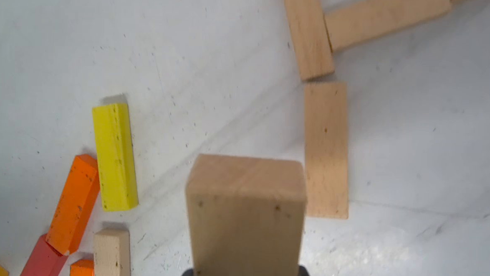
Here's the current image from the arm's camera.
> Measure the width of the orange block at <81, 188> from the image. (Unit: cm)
I'd say 3.2 cm.
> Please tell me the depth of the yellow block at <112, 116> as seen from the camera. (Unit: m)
Around 0.249 m.
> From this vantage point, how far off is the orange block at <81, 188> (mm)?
It's about 260 mm away.
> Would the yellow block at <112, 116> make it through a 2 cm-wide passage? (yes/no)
No
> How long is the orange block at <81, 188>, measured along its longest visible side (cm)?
Somewhere around 9.2 cm.
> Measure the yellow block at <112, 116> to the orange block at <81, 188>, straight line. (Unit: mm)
My estimate is 71 mm.
